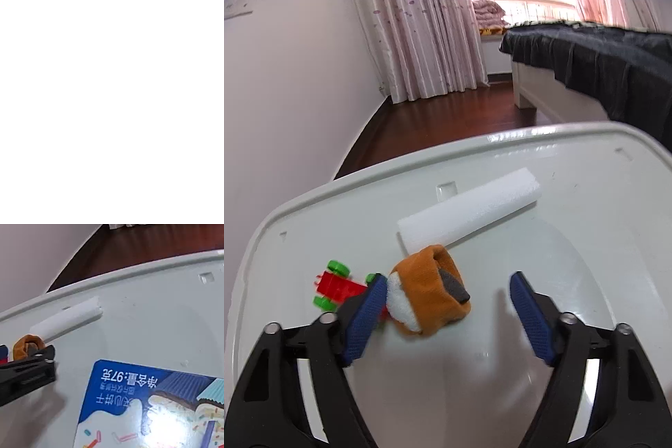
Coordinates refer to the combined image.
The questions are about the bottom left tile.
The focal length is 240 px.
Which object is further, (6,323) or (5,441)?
(6,323)

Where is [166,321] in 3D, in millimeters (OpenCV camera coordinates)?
(64, -17, 283)

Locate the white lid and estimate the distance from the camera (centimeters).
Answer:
[187, 316], 27.6 centimeters

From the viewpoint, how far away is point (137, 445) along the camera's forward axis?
7.5 cm

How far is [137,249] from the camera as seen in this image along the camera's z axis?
150.1 cm

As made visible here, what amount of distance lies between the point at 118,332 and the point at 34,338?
4.38 inches

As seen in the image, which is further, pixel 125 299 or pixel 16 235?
pixel 16 235

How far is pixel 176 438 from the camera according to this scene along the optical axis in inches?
2.91

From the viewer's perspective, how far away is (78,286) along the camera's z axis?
42.7 centimetres

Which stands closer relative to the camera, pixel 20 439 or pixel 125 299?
pixel 20 439

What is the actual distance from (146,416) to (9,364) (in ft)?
0.536

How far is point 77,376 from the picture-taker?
0.275m

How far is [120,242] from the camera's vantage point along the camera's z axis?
5.607ft

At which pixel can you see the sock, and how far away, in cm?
(25, 343), 30.4 cm

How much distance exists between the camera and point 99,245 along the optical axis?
5.803 ft

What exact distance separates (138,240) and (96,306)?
145.1 centimetres

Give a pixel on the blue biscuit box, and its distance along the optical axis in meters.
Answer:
(175, 446), 0.072 meters

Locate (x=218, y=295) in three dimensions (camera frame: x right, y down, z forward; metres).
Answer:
(0.133, -0.055, 0.284)

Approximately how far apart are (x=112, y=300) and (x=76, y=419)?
0.192 m

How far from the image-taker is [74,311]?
1.126 ft
